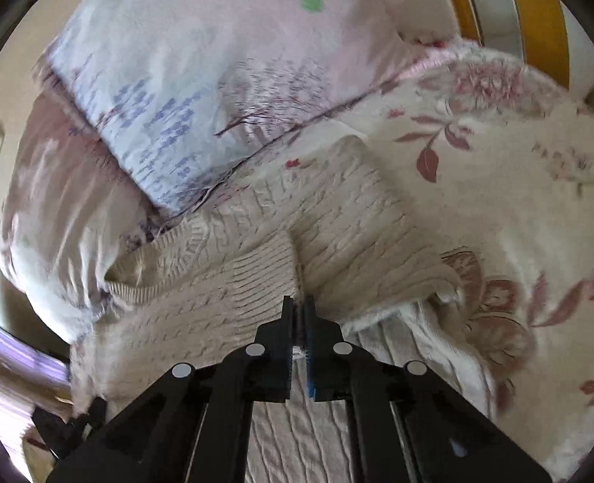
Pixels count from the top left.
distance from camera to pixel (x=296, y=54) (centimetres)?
approximately 17.5 cm
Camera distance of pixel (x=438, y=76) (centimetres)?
approximately 19.2 cm
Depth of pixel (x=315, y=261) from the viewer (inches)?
approximately 5.4 in
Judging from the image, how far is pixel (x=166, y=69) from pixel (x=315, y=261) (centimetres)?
approximately 21.9 cm
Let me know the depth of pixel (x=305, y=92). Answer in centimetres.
approximately 20.8 cm
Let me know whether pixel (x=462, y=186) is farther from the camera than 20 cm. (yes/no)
no
